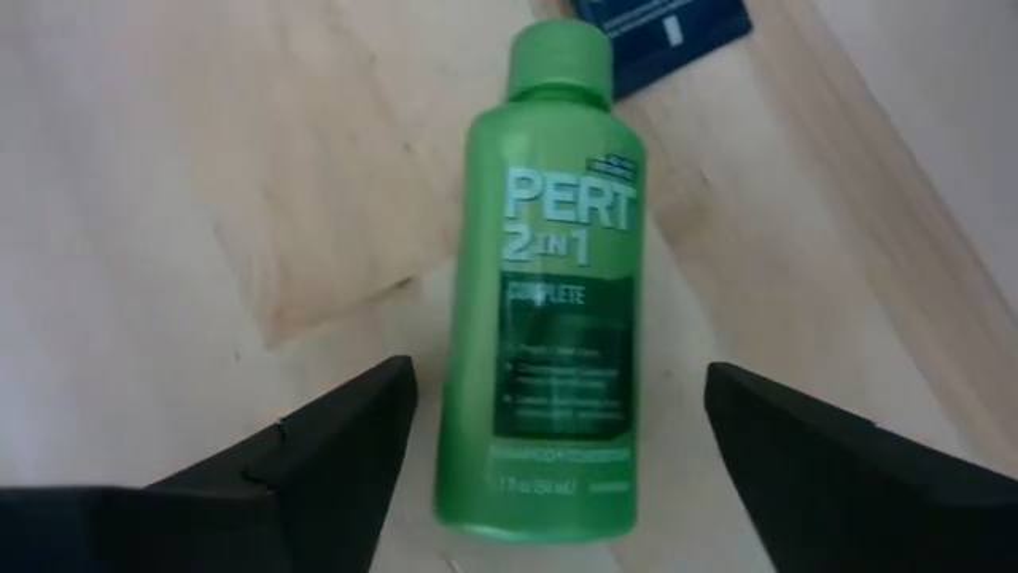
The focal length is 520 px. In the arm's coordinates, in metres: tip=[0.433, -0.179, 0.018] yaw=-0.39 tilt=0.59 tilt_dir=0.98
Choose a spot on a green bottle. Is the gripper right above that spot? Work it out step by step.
Green bottle: at (547, 272)
Where the gripper would land: (561, 381)
Error right in the image ≈ -0.007 m
Error up in the image ≈ 0.015 m
Image right, in the arm's axes = (cos(yaw), sin(yaw)) = (cos(-0.39), sin(-0.39)) = (0.925, -0.380)
Image up, in the arm's axes = (-sin(yaw), cos(yaw)) = (0.380, 0.925)
Move = error right · image right + error up · image up = -0.007 · (0.925, -0.380) + 0.015 · (0.380, 0.925) = (-0.001, 0.017) m
Goal = tip + move = (0.433, -0.179) + (-0.001, 0.017) = (0.432, -0.162) m
Length of the move = √((-0.001)² + 0.017²) = 0.017 m
Lined up (within 0.02 m)? 0.017 < 0.02, so yes
